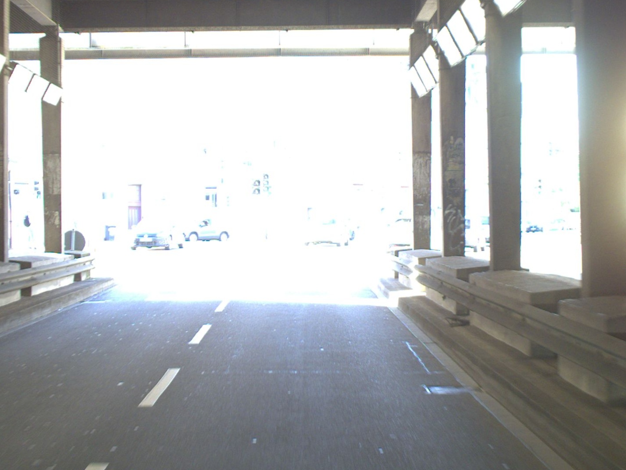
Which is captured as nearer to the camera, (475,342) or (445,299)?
(475,342)

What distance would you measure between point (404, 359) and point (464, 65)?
380 inches

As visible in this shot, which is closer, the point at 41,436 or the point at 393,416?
the point at 41,436

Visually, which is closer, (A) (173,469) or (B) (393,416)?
(A) (173,469)

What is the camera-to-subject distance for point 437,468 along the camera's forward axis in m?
9.55

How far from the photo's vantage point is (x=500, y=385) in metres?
13.4

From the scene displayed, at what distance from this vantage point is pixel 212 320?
22.6 m

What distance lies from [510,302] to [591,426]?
5763 millimetres

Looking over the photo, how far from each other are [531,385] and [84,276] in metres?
19.6

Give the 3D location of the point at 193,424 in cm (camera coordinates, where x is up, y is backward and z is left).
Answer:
(-141, -1139, 90)

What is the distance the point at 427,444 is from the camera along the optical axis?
10.6m

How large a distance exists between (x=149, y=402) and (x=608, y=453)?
5020 millimetres

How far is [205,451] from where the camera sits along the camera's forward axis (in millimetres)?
10132

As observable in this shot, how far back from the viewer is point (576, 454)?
9.69 meters

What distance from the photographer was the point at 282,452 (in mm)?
10197

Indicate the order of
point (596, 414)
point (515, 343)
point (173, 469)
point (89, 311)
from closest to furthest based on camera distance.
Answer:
point (173, 469)
point (596, 414)
point (515, 343)
point (89, 311)

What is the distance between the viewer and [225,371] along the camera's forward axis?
50.4 ft

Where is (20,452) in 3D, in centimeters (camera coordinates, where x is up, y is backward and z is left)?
(-146, -1023, 198)

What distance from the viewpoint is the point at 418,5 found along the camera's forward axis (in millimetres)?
32887

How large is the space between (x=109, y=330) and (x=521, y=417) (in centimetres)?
1024

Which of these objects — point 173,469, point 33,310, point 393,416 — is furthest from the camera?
point 33,310

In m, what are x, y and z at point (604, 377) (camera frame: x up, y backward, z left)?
(-0.98, -10.48, -2.01)

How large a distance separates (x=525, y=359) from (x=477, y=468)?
16.6 feet
